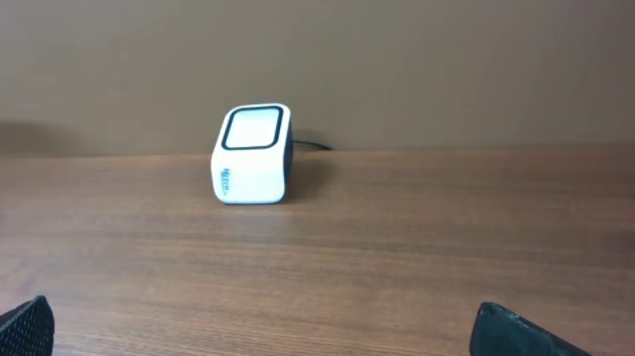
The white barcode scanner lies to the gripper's left.
